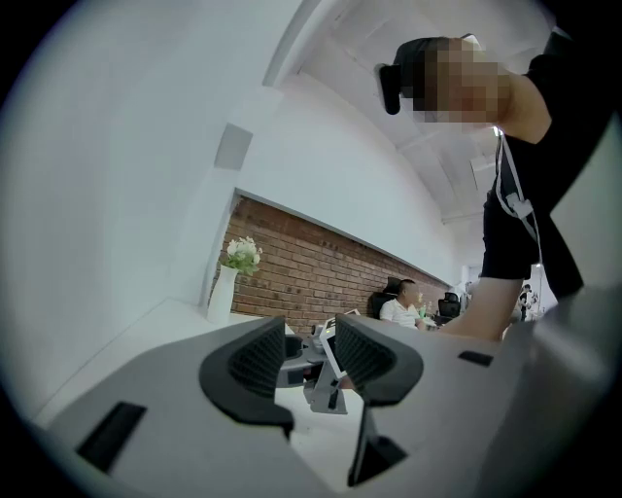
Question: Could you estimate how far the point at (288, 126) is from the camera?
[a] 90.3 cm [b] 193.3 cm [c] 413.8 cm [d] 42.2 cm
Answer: a

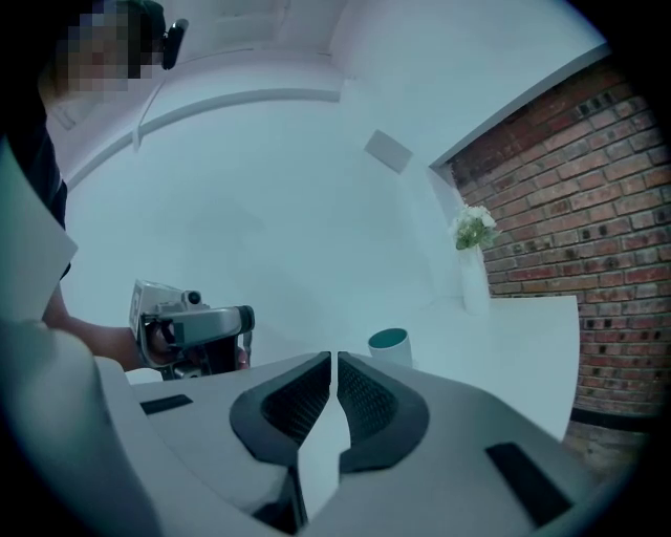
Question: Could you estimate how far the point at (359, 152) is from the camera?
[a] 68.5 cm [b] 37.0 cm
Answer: a

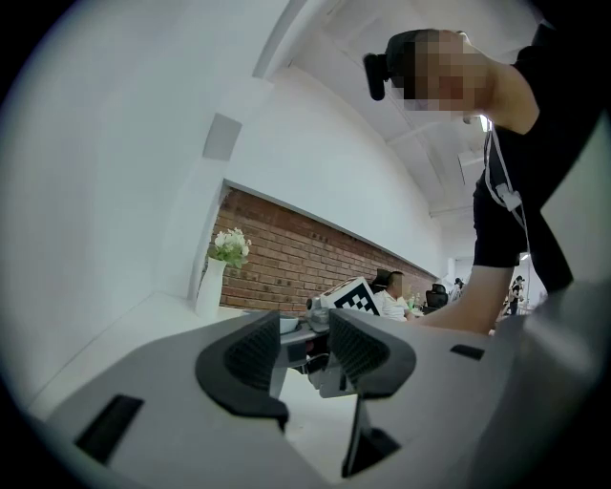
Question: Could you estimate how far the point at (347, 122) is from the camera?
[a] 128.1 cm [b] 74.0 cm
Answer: a

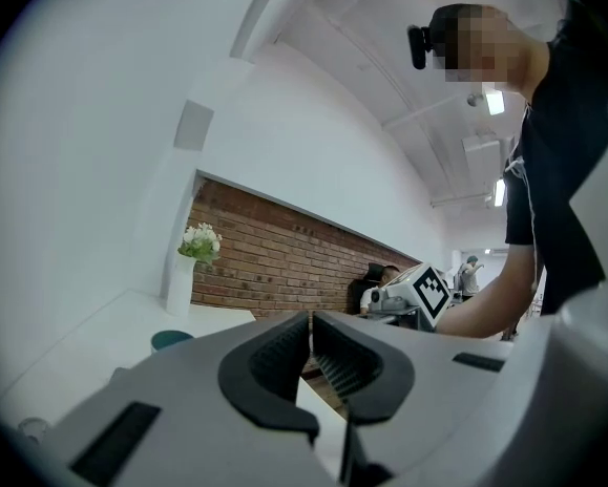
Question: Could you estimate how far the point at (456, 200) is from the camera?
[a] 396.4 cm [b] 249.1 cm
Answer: b

